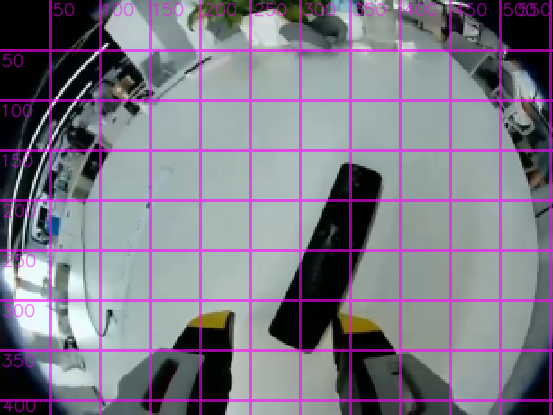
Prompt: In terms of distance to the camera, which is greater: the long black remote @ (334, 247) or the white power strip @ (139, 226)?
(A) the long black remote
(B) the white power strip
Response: B

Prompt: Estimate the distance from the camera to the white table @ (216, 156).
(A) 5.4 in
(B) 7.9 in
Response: B

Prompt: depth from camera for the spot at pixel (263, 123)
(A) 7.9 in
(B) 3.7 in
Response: A

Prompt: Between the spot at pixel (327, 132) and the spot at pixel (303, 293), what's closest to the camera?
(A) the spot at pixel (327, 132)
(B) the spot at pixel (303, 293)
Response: B

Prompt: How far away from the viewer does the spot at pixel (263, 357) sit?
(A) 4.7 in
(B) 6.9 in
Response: A

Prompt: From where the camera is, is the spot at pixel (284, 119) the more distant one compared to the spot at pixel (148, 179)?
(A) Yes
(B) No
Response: B

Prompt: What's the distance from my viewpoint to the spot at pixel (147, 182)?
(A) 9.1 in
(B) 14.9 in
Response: A

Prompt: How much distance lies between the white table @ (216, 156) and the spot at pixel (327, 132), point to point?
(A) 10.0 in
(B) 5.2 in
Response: B

